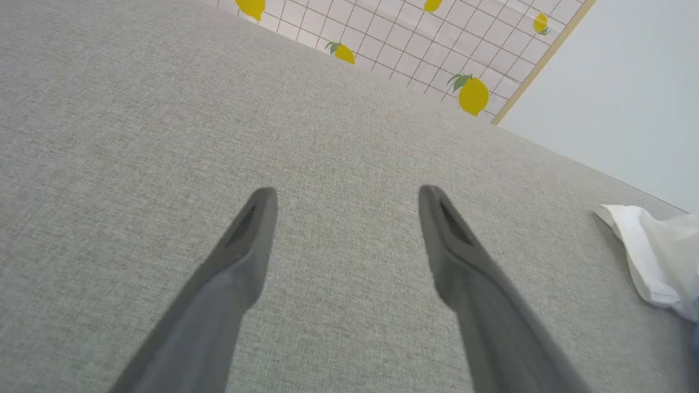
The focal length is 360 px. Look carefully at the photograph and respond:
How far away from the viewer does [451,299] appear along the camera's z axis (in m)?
0.093

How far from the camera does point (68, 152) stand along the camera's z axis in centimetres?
17.3

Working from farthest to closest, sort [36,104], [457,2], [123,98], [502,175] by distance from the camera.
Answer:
[457,2] > [502,175] > [123,98] > [36,104]

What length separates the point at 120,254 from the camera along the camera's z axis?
0.152 m

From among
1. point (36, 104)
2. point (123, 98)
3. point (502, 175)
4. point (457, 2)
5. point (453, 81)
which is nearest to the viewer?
point (36, 104)

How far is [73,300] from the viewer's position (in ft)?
0.439

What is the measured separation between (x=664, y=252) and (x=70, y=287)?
37.9cm

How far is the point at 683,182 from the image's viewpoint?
48.23 inches

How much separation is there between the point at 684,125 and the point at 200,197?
142.0cm

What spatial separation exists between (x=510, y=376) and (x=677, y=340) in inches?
10.93

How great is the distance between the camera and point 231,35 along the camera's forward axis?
326 millimetres

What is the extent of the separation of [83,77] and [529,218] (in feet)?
1.076

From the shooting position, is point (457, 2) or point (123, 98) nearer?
point (123, 98)

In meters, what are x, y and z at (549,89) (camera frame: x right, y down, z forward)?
(0.581, -0.313, 1.056)

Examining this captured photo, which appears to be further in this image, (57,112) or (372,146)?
(372,146)

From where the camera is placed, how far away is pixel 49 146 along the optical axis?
172 millimetres

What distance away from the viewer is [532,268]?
0.810 feet

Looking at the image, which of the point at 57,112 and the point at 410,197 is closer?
the point at 57,112

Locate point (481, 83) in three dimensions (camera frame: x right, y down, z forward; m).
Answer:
(0.324, -0.280, 0.891)

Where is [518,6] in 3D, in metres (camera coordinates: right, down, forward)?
(0.365, -0.410, 0.765)

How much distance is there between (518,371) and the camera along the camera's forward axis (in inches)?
2.67

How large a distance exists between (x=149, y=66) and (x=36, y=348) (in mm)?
193

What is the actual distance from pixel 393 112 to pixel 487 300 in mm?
273
